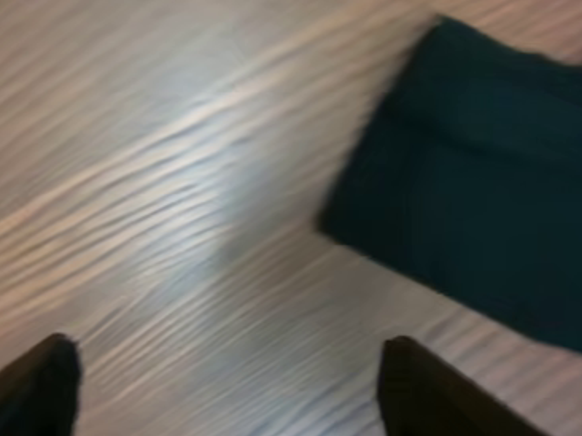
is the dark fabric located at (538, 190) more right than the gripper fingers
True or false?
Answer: true
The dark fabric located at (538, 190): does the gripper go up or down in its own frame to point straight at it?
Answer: down
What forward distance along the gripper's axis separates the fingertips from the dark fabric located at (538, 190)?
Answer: roughly 15.9 centimetres
